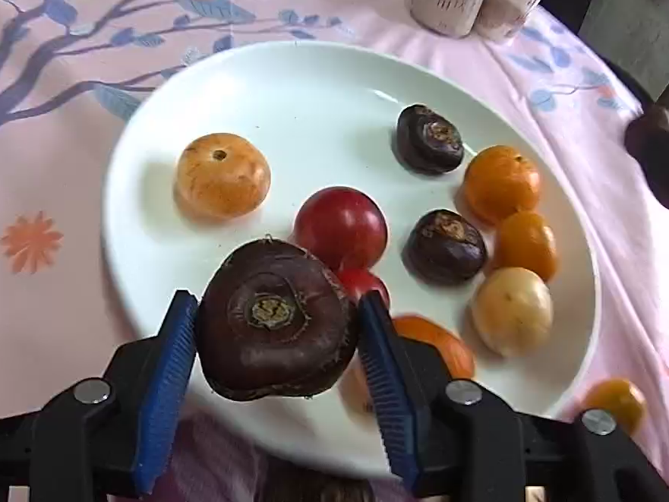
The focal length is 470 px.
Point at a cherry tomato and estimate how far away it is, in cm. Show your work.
Pixel: (339, 225)
Edge pixels: (306, 201), (381, 256)
Span in the image = √((381 - 306)² + (256 - 201)²) = 93 px
Real span ≈ 4.1 cm
Depth = focal length · real span / span in the image = 470 · 4.1 / 93 = 20.7 cm
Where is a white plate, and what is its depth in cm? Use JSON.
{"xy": [318, 108], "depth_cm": 29.3}
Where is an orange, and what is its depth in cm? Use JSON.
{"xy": [500, 180], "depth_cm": 23.5}
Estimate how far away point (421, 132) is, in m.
0.266
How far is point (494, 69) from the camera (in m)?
0.397
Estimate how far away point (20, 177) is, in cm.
22.8
